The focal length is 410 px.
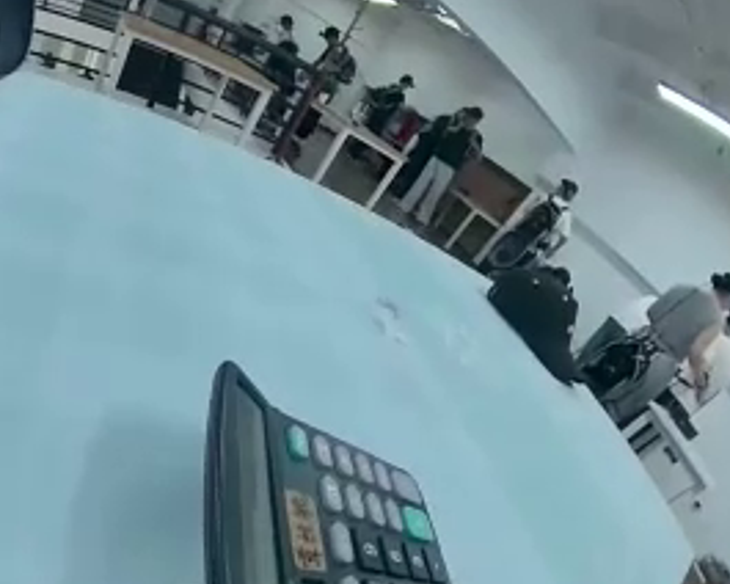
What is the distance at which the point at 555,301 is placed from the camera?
33.90 inches

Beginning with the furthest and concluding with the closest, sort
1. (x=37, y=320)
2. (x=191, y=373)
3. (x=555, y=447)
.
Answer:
(x=555, y=447), (x=191, y=373), (x=37, y=320)

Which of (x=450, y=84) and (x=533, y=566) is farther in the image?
(x=450, y=84)

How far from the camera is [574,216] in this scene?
221.38 inches

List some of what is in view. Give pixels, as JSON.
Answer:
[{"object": "calculator", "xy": [340, 519]}]

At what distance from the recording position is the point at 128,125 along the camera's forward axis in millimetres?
484

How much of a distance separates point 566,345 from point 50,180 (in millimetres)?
904

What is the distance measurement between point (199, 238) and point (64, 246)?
126 millimetres

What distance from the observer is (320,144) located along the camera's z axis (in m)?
5.986

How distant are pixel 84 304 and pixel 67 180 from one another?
0.162 metres

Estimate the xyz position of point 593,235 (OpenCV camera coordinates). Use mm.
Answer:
(2939, -792, 5468)

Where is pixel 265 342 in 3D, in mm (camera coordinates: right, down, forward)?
(-65, 33, 272)

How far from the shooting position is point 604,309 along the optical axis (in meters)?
5.201

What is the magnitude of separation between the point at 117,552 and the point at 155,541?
0.63 inches

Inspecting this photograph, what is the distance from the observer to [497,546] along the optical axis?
10.25 inches

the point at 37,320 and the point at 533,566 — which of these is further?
the point at 533,566

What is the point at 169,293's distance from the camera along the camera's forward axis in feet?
0.813

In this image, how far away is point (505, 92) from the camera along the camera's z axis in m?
6.090
